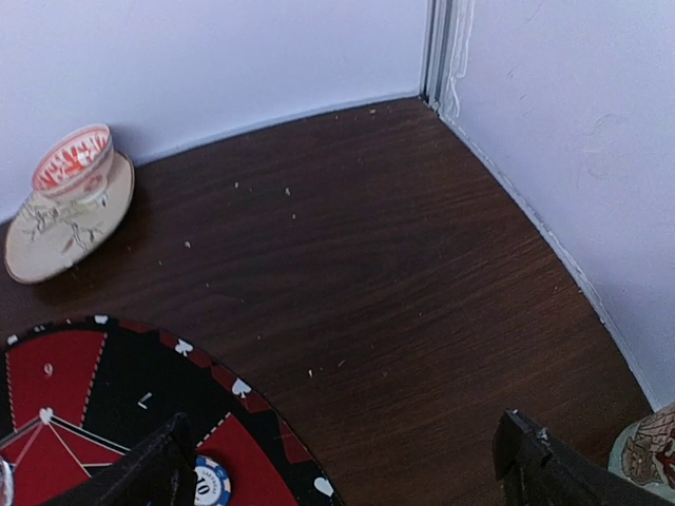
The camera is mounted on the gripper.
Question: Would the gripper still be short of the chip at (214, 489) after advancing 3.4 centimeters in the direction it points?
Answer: Yes

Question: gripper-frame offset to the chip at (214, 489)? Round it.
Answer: Left 0.08 meters, down 0.13 meters, forward 0.05 meters

